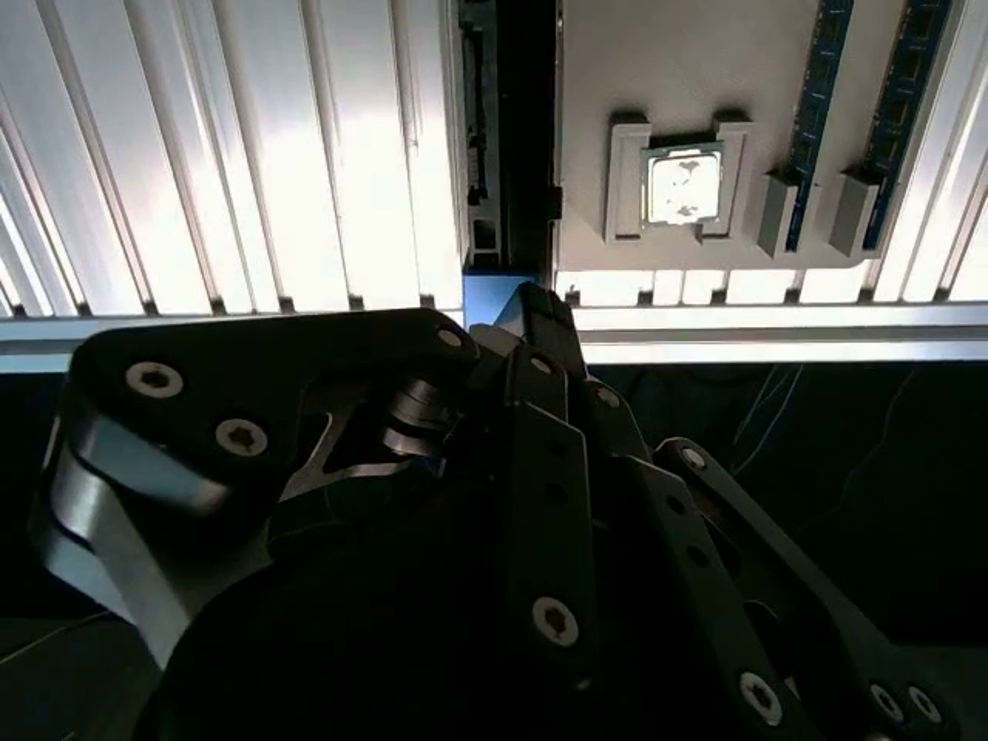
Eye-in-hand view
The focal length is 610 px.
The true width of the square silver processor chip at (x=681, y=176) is 3 centimeters.
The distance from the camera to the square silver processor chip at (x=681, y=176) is 28 centimeters.
